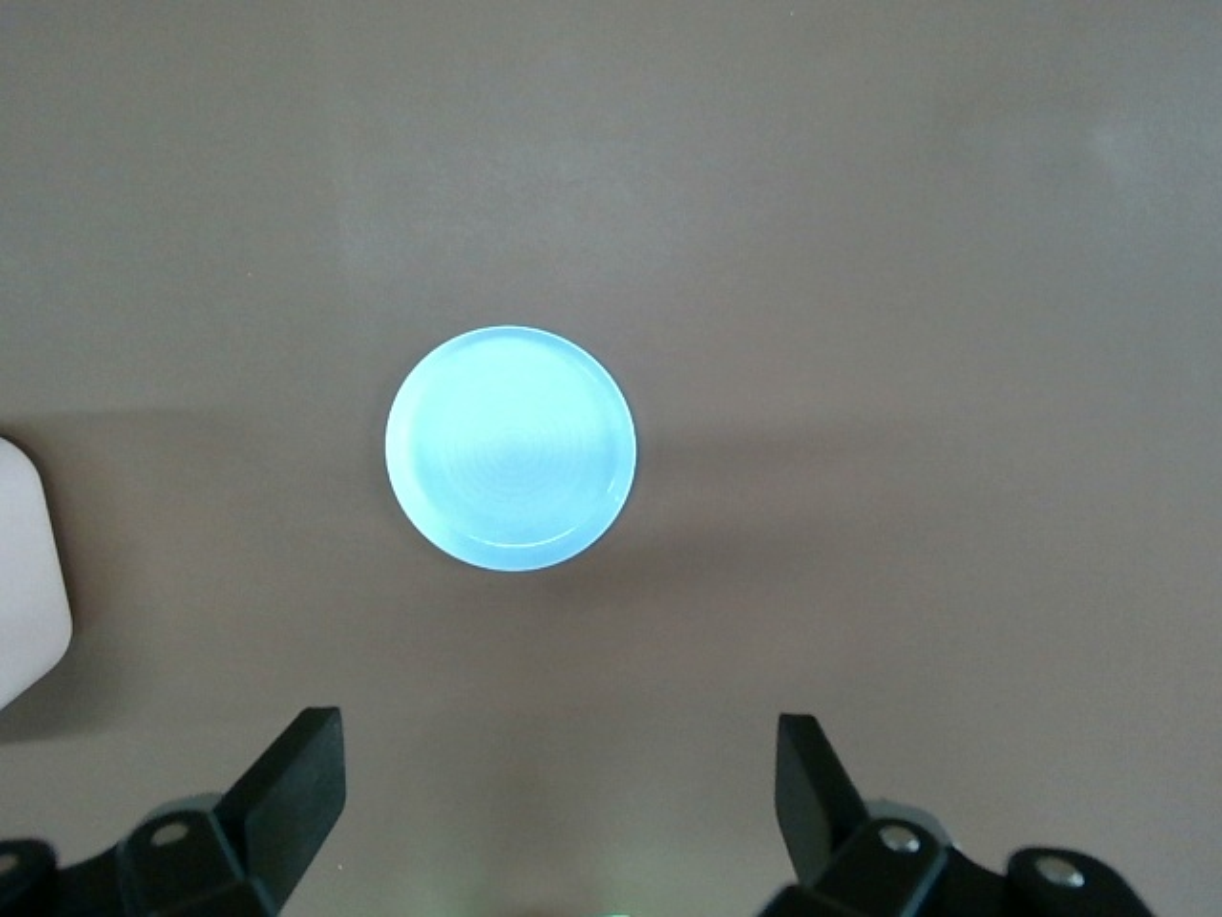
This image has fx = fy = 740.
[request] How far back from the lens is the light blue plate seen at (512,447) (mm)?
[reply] 558 mm, roughly.
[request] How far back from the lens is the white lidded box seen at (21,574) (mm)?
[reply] 510 mm, roughly.
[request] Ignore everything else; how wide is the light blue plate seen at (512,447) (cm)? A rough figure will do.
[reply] That'd be about 18 cm.
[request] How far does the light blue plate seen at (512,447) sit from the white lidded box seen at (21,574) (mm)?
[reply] Just about 351 mm.
